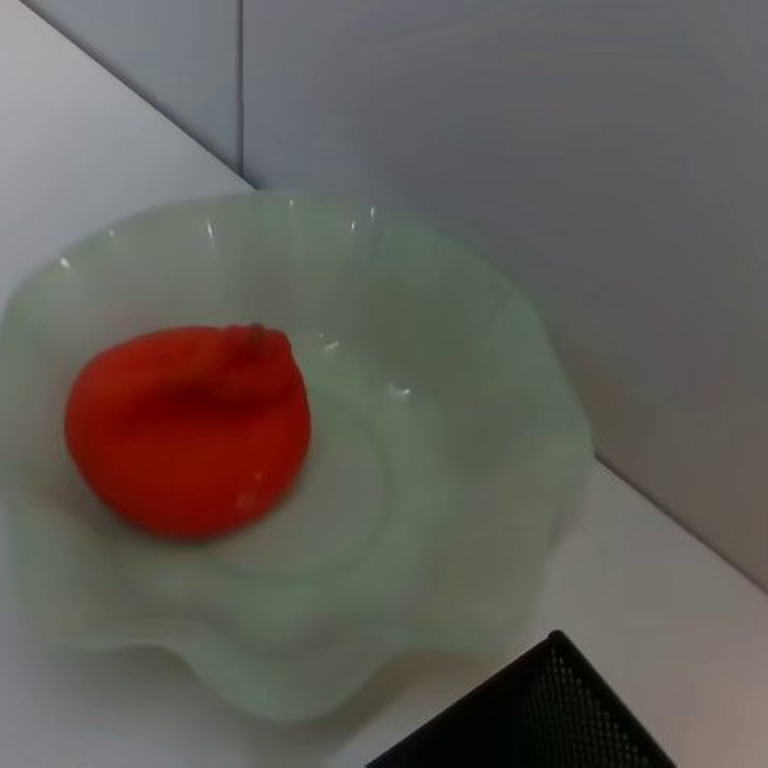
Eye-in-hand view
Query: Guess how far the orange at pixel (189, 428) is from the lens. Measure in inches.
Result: around 13 inches
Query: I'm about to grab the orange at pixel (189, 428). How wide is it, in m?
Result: around 0.09 meters
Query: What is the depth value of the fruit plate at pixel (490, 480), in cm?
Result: around 37 centimeters
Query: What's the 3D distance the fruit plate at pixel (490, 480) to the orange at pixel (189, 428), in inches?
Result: around 5 inches
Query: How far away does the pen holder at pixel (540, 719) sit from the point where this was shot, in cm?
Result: around 23 centimeters
